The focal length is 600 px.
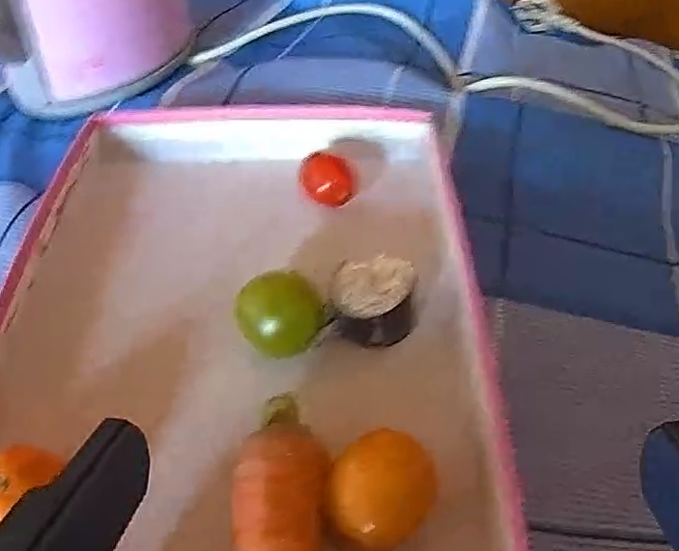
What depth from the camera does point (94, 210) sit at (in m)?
0.282

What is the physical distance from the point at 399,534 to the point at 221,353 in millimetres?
103

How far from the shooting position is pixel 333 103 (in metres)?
0.333

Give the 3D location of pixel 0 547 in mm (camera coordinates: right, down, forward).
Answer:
(-49, 39, 69)

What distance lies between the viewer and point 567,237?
288mm

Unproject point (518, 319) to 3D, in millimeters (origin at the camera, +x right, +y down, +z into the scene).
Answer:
(78, 20, 251)

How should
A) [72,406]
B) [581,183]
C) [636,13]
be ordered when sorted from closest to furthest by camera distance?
1. [72,406]
2. [581,183]
3. [636,13]

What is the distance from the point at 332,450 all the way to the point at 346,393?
0.080ft

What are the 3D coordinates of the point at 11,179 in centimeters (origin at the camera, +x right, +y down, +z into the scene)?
(-19.7, -5.4, 31.3)

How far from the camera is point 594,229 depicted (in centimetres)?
29.2

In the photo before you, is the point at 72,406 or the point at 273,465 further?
the point at 72,406

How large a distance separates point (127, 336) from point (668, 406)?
0.752 ft

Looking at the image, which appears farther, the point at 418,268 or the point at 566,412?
the point at 418,268

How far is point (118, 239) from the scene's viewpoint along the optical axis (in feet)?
0.898

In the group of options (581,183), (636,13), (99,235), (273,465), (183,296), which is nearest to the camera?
(273,465)

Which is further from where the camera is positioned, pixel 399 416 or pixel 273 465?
pixel 399 416

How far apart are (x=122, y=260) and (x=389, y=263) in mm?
126

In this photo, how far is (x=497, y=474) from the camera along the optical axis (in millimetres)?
177

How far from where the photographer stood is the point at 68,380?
220mm

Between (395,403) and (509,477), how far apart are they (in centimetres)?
5.9

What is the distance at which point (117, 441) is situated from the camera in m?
0.098

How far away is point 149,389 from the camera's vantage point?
0.220 meters

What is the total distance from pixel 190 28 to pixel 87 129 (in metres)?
0.143
